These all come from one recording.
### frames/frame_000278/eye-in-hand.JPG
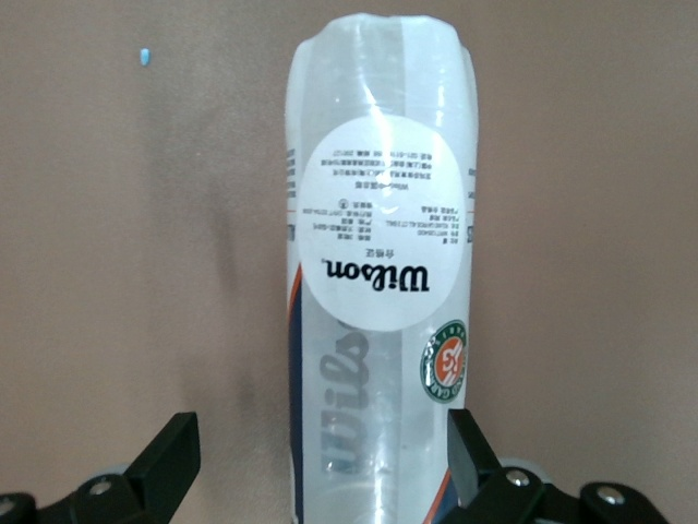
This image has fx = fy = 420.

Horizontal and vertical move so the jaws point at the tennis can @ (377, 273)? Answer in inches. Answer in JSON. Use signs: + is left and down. {"left_in": -0.8, "down_in": -2.3}
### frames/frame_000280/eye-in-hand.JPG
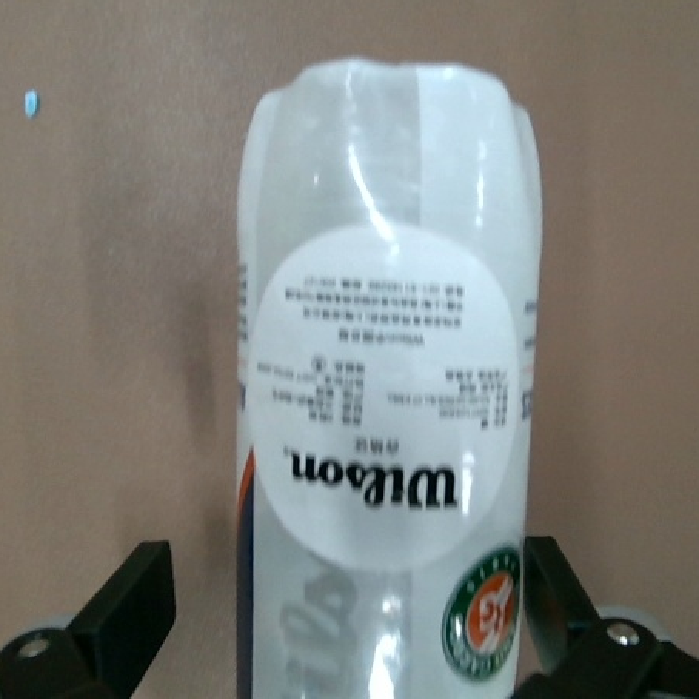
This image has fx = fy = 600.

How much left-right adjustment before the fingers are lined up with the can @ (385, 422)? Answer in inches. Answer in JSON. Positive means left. {"left_in": -0.4}
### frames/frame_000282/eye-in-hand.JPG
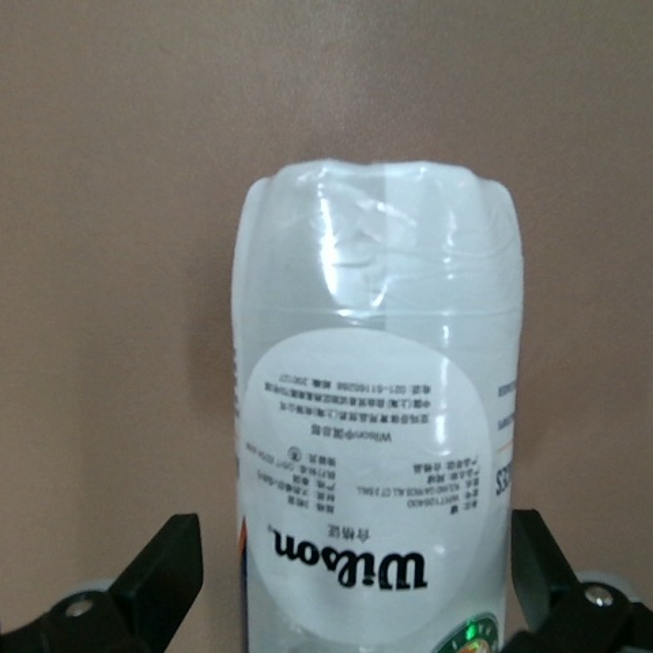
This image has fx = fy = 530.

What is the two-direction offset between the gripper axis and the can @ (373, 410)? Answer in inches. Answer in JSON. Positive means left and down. {"left_in": -0.3, "down_in": -1.9}
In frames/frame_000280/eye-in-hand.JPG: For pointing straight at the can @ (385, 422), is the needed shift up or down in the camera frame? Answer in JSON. {"estimate": "up"}
